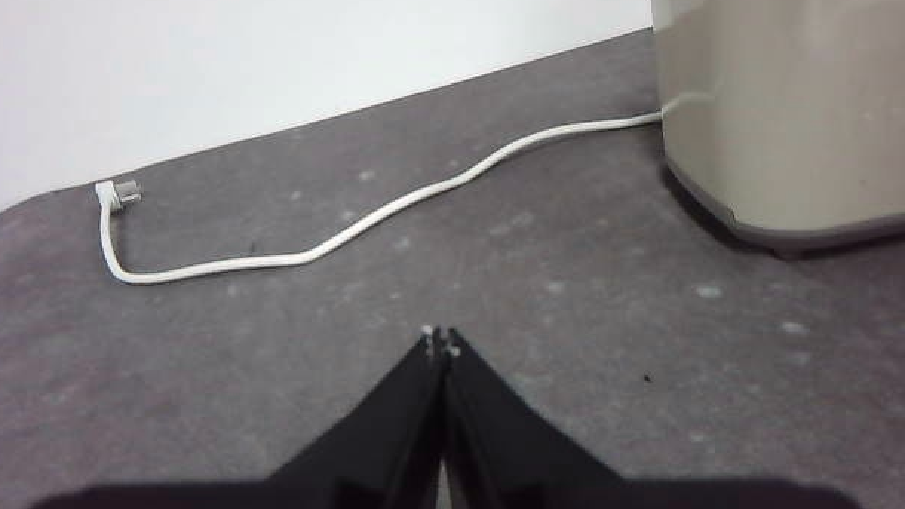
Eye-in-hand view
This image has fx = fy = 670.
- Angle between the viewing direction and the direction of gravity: 59 degrees
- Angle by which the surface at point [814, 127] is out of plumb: 1 degree
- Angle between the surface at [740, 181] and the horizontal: 89 degrees
